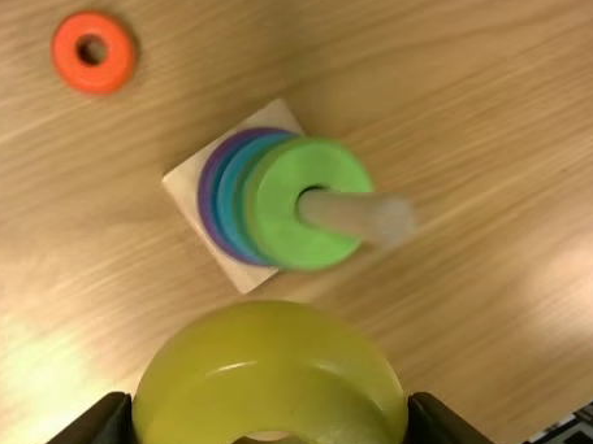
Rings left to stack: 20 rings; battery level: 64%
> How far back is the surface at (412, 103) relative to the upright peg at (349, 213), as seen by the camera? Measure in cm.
approx. 18.8 cm
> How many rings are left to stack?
There are 20 rings left to stack.
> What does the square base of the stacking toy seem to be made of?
It seems to be made of light-coloured wood.
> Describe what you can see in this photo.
A ring-stacking toy sits on a tabletop, with purple, blue, teal and green rings on its post. An orange ring lies apart from it near the top left. A large yellow ring is in the foreground at the bottom, with dark gripper parts on either side of it.
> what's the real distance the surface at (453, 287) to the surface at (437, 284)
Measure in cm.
approx. 1.3 cm
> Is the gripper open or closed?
It appears to be closed on the yellow ring, with its fingers held apart by the ring's width.
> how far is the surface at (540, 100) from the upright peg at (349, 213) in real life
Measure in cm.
approx. 27.6 cm
